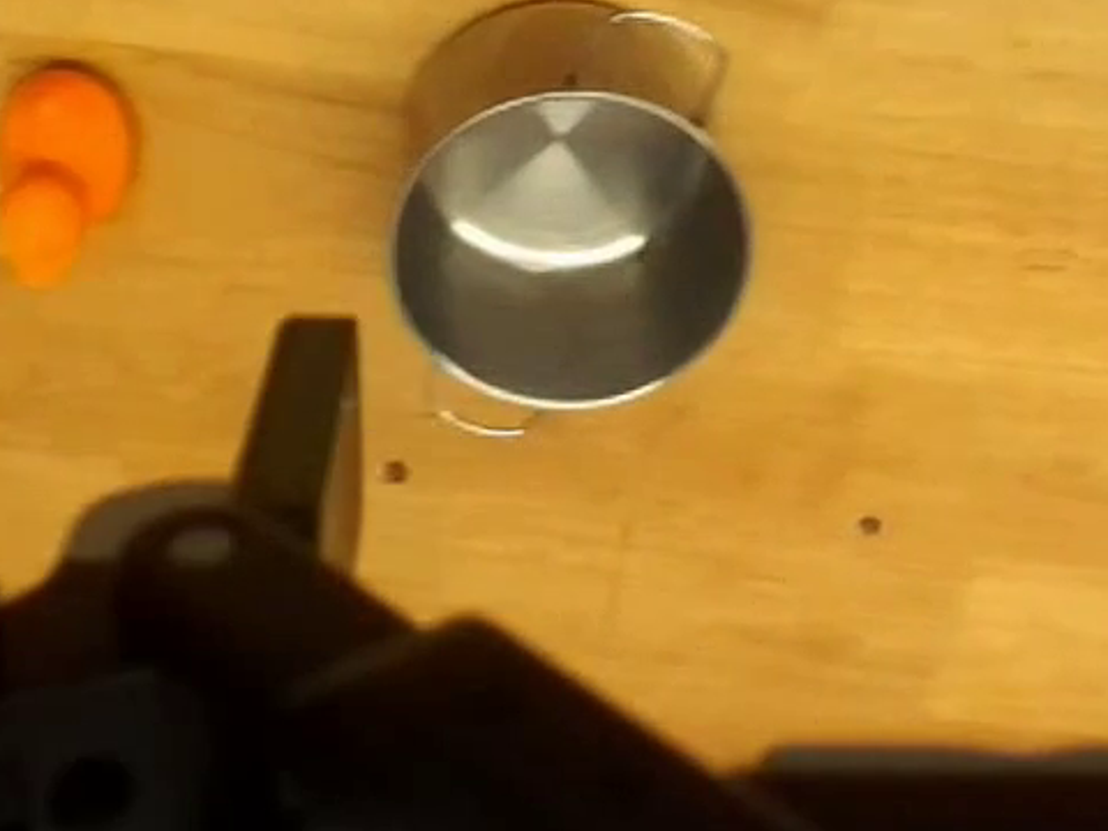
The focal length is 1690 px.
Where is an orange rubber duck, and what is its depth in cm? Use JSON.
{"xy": [72, 128], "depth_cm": 46.0}
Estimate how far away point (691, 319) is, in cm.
47.4
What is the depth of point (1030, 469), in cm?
54.9
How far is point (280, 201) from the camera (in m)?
0.504
